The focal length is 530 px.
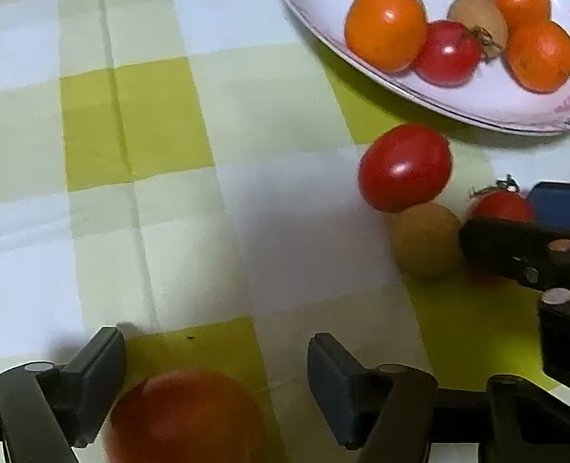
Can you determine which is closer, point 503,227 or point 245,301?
point 503,227

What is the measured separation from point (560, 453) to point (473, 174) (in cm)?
15.5

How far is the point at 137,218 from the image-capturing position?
0.18 metres

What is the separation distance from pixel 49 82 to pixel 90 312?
0.335 feet

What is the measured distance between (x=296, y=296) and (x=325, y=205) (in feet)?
0.12

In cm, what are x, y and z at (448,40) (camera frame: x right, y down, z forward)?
(6.8, -7.7, 20.0)

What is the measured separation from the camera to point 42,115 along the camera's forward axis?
0.19 metres

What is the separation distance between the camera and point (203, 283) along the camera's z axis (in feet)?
0.58

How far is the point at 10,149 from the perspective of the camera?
18.6cm

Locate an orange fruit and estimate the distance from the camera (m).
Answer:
(184, 427), 0.118 m

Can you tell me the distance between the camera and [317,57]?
0.22 meters

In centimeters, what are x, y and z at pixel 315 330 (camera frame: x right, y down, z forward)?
(1.1, 3.3, 17.6)

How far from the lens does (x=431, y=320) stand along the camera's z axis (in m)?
0.18

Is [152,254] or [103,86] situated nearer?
[152,254]

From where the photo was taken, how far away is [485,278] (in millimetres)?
192

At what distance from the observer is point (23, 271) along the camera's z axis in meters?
0.17

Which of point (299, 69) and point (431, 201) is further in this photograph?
point (299, 69)

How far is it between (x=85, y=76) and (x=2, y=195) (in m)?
0.06
